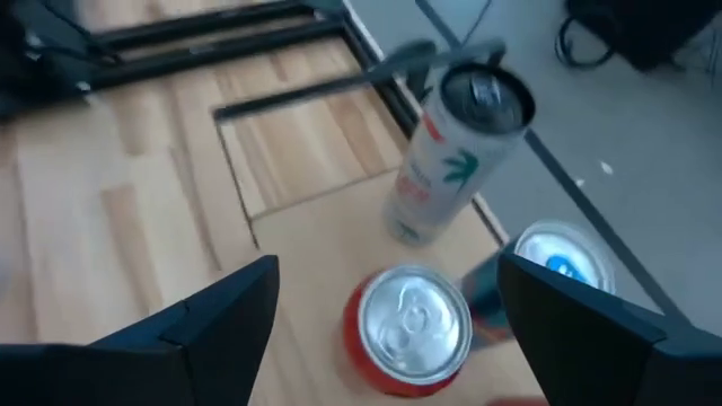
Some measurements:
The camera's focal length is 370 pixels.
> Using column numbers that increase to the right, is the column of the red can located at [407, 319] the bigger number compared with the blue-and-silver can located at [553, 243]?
no
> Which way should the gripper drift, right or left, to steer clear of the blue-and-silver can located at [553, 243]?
left
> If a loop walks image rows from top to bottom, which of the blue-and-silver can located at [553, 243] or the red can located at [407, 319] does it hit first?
the blue-and-silver can
